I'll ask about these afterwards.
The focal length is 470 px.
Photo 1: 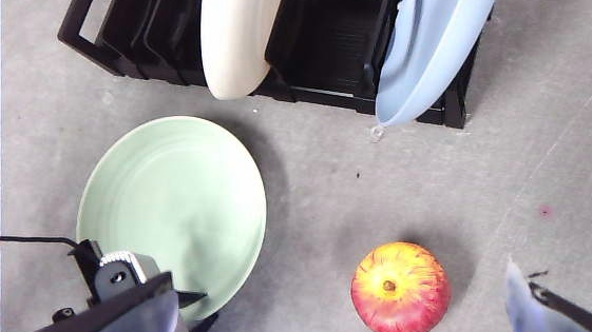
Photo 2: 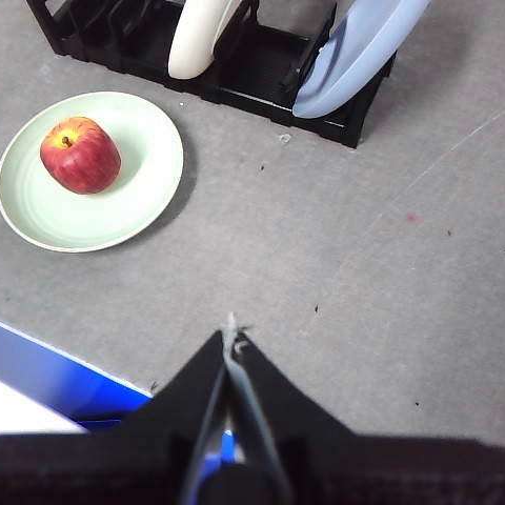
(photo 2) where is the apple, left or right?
Left

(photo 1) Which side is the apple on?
Right

